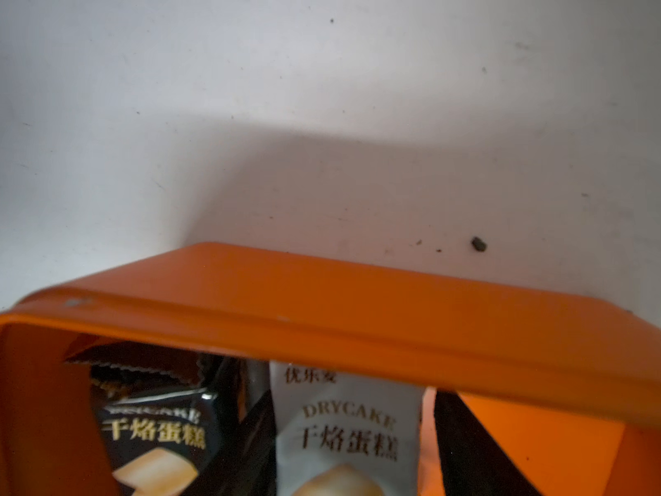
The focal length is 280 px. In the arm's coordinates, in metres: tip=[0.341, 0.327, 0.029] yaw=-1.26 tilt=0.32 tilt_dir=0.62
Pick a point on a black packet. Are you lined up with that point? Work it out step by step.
Black packet: at (164, 393)
Going straight down, the gripper lands at: (357, 404)
Offset right in the picture ≈ -0.054 m
Offset up in the picture ≈ 0.013 m
Picture right, in the arm's axes = (cos(yaw), sin(yaw)) = (cos(-1.26), sin(-1.26)) = (0.306, -0.952)
Picture up, in the arm's axes = (-sin(yaw), cos(yaw)) = (0.952, 0.306)
Move = offset right × picture right + offset up × picture up = -0.054 × (0.306, -0.952) + 0.013 × (0.952, 0.306) = (-0.004, 0.055) m
New position = tip + move = (0.341, 0.327) + (-0.004, 0.055) = (0.337, 0.382) m
Distance to move = √((-0.004)² + 0.055²) = 0.055 m
Lined up (within 0.02 m)? 0.055 ≥ 0.02, so no
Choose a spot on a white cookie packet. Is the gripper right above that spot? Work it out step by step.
White cookie packet: at (346, 417)
Going straight down, the gripper lands at: (357, 404)
Offset right in the picture ≈ 0.000 m
Offset up in the picture ≈ 0.012 m (measured parallel to the ground, though from here the point appears below the landing spot)
Picture right, in the arm's axes = (cos(yaw), sin(yaw)) = (cos(-1.26), sin(-1.26)) = (0.306, -0.952)
Picture up, in the arm's axes = (-sin(yaw), cos(yaw)) = (0.952, 0.306)
Move = offset right × picture right + offset up × picture up = 0.000 × (0.306, -0.952) + 0.012 × (0.952, 0.306) = (0.011, 0.004) m
New position = tip + move = (0.341, 0.327) + (0.011, 0.004) = (0.352, 0.331) m
Distance to move = √(0.011² + 0.004²) = 0.012 m
Lined up (within 0.02 m)? 0.012 < 0.02, so yes
